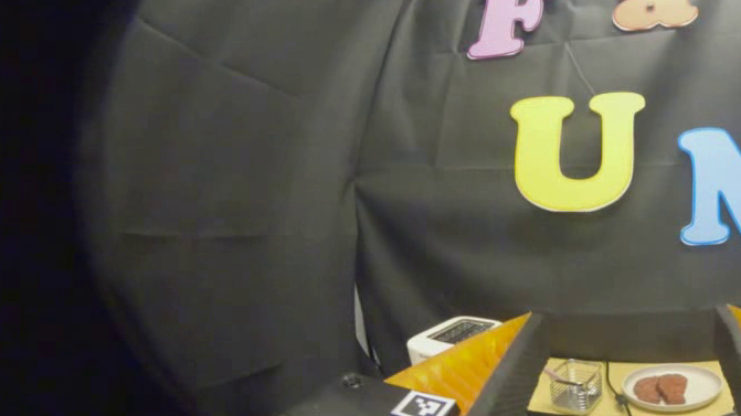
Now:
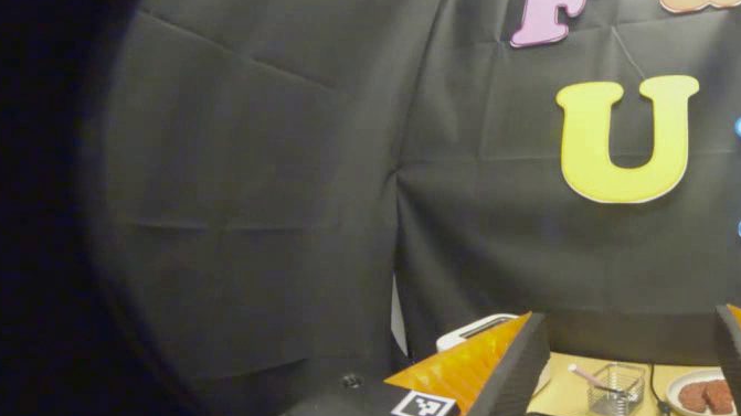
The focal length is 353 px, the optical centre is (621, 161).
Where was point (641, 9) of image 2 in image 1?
[594, 25]
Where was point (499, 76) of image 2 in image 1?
[455, 87]
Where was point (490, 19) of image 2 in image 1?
[448, 29]
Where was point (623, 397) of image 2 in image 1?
[582, 391]
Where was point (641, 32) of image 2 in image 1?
[592, 49]
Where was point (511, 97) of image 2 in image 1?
[467, 108]
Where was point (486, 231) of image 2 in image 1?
[443, 238]
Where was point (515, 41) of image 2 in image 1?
[471, 53]
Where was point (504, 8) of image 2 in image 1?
[462, 19]
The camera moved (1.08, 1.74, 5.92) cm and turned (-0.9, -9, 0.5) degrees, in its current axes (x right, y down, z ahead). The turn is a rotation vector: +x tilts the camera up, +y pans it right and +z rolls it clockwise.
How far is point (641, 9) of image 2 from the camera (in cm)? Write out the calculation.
In image 1: (594, 25)
Lens distortion: too large to triangulate
Depth ≈ 93.3 cm
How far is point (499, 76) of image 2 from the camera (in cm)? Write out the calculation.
In image 1: (455, 87)
Lens distortion: too large to triangulate
Depth ≈ 94.3 cm
